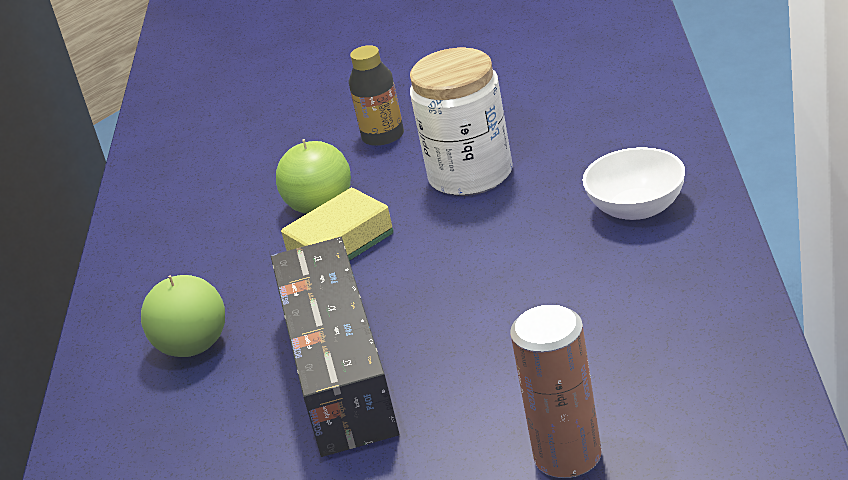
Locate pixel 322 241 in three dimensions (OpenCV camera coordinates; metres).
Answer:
(-0.092, 0.001, 1.378)

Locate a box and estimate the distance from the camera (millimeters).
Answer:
(333, 348), 1245 millimeters

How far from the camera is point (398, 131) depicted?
163.4cm

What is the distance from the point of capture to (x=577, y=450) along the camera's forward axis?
3.774 ft

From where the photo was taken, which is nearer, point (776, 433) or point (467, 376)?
point (776, 433)

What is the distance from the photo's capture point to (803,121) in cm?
220.1

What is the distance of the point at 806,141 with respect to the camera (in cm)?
220.4

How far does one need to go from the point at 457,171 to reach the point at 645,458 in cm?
42.5

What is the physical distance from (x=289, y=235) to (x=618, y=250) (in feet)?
1.03

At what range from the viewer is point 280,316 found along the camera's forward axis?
1.41 m

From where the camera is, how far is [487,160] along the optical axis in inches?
58.92

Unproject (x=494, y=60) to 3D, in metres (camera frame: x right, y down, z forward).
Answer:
(0.081, -0.205, 1.743)

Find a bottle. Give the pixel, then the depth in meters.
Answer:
(374, 98), 1.600 meters

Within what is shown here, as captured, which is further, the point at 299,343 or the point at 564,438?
the point at 299,343

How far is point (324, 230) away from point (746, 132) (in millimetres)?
2010

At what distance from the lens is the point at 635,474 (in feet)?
3.81

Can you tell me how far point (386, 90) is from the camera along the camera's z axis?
160.2 centimetres

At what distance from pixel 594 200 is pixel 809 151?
0.87 m

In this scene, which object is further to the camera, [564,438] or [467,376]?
[467,376]
